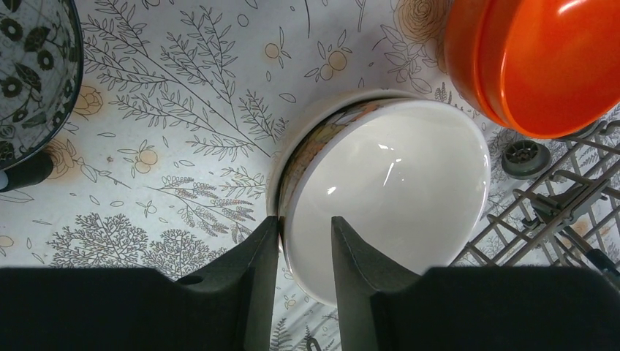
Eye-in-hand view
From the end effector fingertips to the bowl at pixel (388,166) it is 8 cm.
